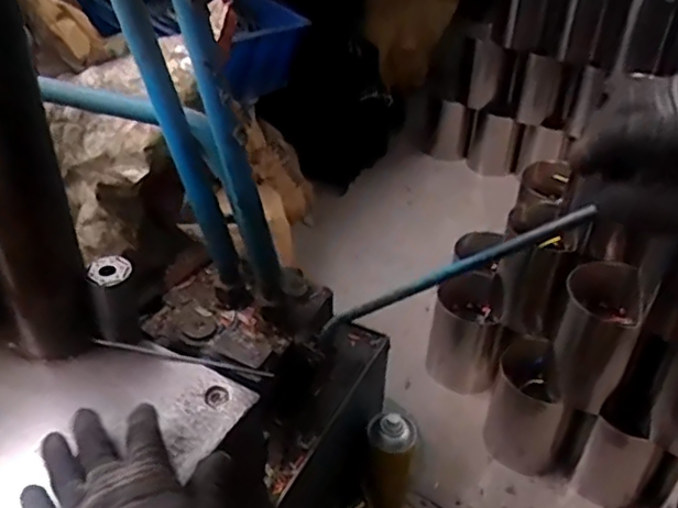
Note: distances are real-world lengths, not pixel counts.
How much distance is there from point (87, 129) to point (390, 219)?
820 millimetres

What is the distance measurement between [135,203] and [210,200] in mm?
138

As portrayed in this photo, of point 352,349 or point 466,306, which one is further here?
point 466,306

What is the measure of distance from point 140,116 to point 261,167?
1.956ft

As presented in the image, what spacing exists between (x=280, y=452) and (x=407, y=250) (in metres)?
0.761

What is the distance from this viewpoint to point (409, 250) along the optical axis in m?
1.433

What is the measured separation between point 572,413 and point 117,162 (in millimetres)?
676

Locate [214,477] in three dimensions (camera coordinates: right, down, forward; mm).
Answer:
(-83, 149, 461)

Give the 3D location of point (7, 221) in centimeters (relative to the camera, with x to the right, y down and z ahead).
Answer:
(-24.3, -2.4, 50.2)

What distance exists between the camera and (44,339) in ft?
1.883

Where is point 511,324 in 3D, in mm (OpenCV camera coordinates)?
(260, 107, 1055)

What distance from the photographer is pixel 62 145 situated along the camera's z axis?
2.658 feet

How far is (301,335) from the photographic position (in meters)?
0.745

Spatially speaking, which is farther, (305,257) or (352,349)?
(305,257)

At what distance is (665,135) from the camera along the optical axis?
379 millimetres

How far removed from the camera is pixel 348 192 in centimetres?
161.5

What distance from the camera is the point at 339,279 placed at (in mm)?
1387

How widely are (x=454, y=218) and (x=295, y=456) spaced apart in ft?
2.963

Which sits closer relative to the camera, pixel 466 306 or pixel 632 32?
pixel 466 306

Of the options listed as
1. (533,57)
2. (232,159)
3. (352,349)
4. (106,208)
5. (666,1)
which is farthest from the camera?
(533,57)

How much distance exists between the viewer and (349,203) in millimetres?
1580

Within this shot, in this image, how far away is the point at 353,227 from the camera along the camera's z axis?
4.881ft

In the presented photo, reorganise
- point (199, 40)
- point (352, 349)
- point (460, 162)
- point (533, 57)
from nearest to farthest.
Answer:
point (199, 40)
point (352, 349)
point (533, 57)
point (460, 162)
